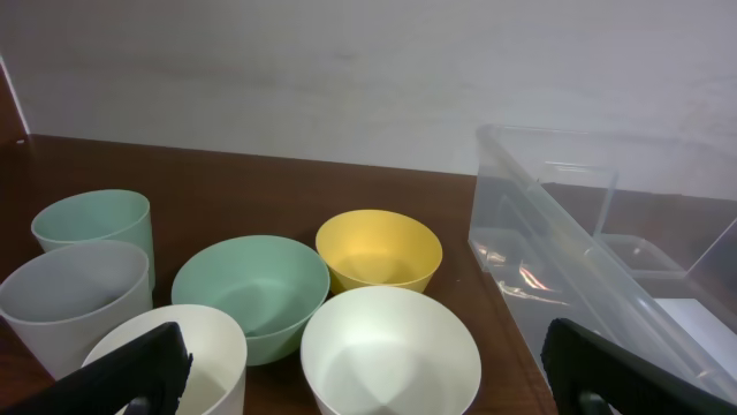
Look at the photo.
If the robot picked up the teal bowl seen at column 257, row 277, it would carry it to the white bowl seen at column 393, row 361 by moving it to the right in the frame.
Moving the yellow bowl seen at column 380, row 249 over to the teal bowl seen at column 257, row 277 requires a horizontal shift in the frame to the left.
best vertical move in the frame to get away from the white bowl seen at column 393, row 361: up
Considering only the image's vertical axis, the way the yellow bowl seen at column 380, row 249 lies from the white bowl seen at column 393, row 361 is up.
Sliding the white bowl seen at column 393, row 361 over to the teal bowl seen at column 257, row 277 would move it in the image in this vertical direction: up.
